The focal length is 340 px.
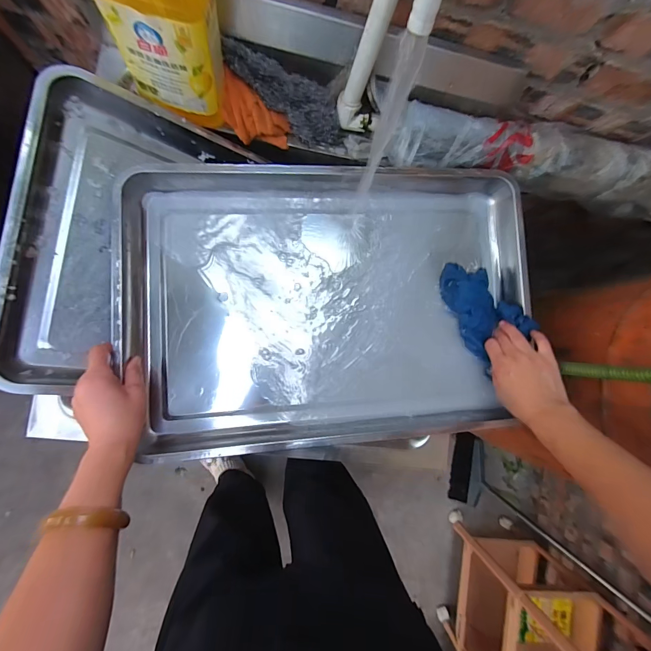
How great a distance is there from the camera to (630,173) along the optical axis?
1.792 feet

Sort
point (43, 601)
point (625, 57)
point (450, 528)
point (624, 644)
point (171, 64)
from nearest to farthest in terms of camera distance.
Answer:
1. point (43, 601)
2. point (171, 64)
3. point (625, 57)
4. point (624, 644)
5. point (450, 528)

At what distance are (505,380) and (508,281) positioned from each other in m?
0.169

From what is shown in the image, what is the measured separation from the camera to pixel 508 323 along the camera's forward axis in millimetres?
509

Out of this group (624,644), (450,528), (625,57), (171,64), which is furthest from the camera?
(450,528)

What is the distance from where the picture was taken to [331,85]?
0.483m

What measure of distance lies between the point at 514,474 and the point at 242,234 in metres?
1.325

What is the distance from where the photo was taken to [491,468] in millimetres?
1301

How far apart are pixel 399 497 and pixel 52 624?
116.0 cm

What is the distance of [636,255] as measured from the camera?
1026 mm

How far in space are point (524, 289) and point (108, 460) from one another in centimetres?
58.4

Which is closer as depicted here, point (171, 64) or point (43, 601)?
point (43, 601)

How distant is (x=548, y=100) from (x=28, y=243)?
2.473 feet

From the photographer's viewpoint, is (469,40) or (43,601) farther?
(469,40)

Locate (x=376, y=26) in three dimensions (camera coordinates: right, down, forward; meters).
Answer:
(0.058, -0.338, 0.385)

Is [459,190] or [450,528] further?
[450,528]

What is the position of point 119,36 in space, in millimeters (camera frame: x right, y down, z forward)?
(-220, -309, 364)

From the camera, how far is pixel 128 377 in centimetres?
42.1

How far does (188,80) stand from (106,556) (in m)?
0.521

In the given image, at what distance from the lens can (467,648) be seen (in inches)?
42.28

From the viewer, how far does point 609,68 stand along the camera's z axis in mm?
460

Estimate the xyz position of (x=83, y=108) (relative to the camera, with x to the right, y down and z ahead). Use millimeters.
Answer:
(-312, -279, 439)

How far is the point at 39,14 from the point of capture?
20.02 inches
